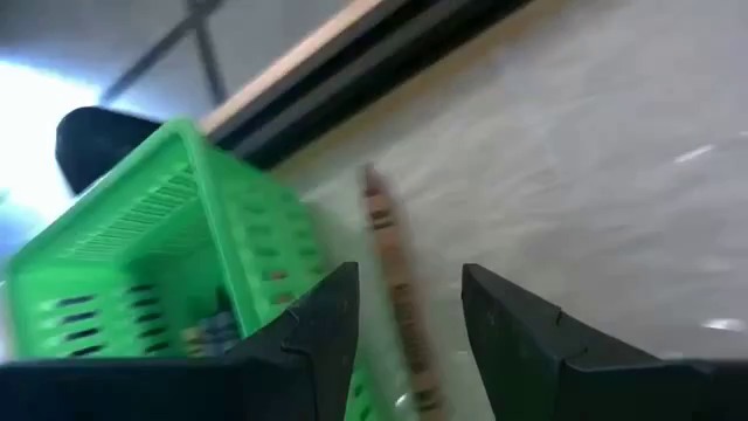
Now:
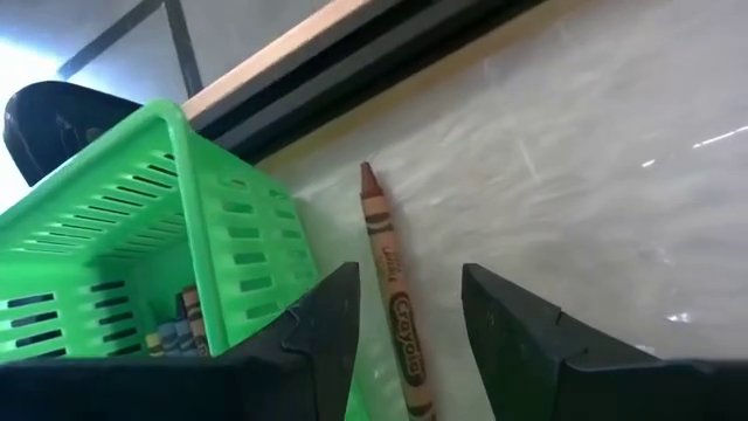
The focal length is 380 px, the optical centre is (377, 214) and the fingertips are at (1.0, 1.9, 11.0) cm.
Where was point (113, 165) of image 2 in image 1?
[138, 176]
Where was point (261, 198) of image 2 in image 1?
[273, 203]
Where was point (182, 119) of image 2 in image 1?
[197, 136]
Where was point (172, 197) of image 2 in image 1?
[194, 205]
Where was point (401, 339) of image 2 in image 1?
[404, 331]
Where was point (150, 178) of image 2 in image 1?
[173, 189]
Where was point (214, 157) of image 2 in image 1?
[229, 167]
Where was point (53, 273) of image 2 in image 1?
[92, 277]
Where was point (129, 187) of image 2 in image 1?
[154, 199]
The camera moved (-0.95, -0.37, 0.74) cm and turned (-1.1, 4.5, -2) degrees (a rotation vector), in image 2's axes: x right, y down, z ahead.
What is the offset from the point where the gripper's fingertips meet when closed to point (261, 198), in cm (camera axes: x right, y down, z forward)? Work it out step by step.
Same point in image 1: (273, 203)
Lens distortion: small
With the camera's turn undone = (273, 203) rotated by (1.1, -4.5, 2) degrees = (241, 191)
Parallax in x = 241 - 261 = -20 px
Pixels from centre = 241 - 377 = -136 px
Depth = (focal length × move right - pixels from centre × move ahead) / parallax = (380 × (-0.95) - (-136) × 0.74) / (-20) = (-361 - (-100.64)) / (-20) = -260.36 / (-20) = 13.0 cm
Right of the camera = (x - centre x) × depth / focal length = (261 - 377) × 13.0 / 380 = -4.0 cm
Down from the camera = (y - centre y) × depth / focal length = (198 - 214) × 13.0 / 380 = -0.5 cm
Offset = (right, down, depth) - fingertips = (-4.0, -0.5, 13.0) - (1.0, 1.9, 11.0) = (-5.0, -2.4, 2.0) cm
If I closed now, would that point be between the fingertips? no
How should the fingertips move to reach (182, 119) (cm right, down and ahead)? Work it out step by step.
Same point in image 1: (197, 136)
Lens distortion: small
With the camera's turn undone = (197, 136) rotated by (1.1, -4.5, 2) degrees = (161, 118)
Parallax in x = 161 - 182 = -21 px
Pixels from centre = 161 - 377 = -216 px
Depth = (focal length × move right - pixels from centre × move ahead) / parallax = (380 × (-0.95) - (-216) × 0.74) / (-21) = (-361 - (-159.84)) / (-21) = -201.16 / (-21) = 9.6 cm
Right of the camera = (x - centre x) × depth / focal length = (182 - 377) × 9.6 / 380 = -4.9 cm
Down from the camera = (y - centre y) × depth / focal length = (119 - 214) × 9.6 / 380 = -2.4 cm
Offset = (right, down, depth) - fingertips = (-4.9, -2.4, 9.6) - (1.0, 1.9, 11.0) = (-5.9, -4.3, -1.4) cm
If I closed now, would that point be between the fingertips? no
